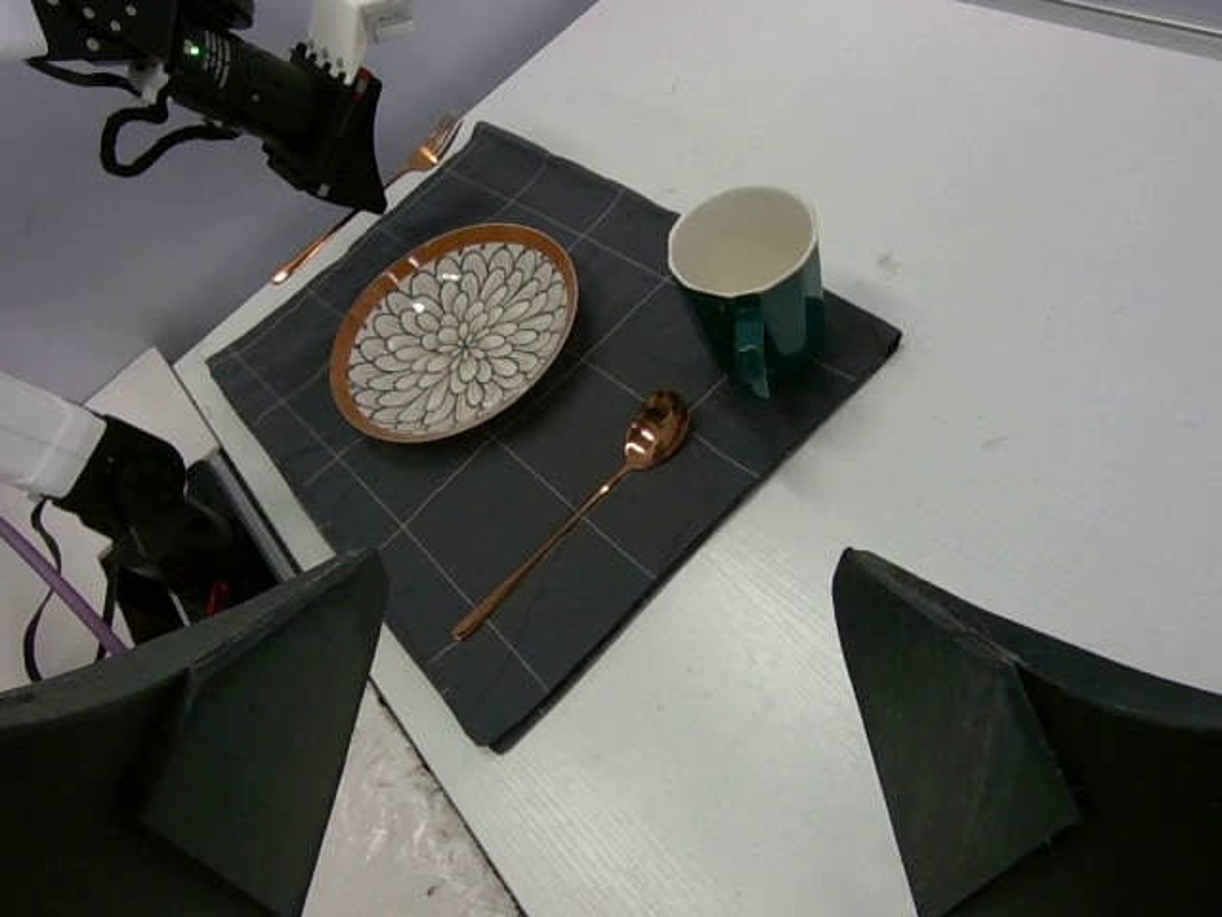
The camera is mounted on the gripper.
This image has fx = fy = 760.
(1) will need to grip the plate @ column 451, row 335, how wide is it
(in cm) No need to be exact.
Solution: 20 centimetres
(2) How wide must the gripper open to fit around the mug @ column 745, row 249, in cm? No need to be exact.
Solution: 7 centimetres
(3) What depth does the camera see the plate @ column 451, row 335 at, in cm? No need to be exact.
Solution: 60 centimetres
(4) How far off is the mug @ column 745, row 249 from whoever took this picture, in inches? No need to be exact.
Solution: 17 inches
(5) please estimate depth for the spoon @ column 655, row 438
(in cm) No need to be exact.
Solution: 48 centimetres
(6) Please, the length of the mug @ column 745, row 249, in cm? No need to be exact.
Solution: 11 centimetres
